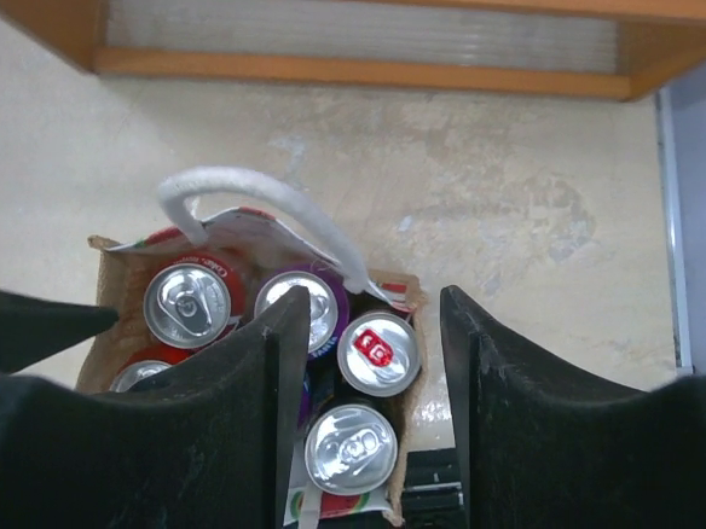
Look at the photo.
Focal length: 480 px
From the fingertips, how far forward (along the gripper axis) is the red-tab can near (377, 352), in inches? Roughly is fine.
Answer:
2 inches
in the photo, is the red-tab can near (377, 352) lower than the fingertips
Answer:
yes
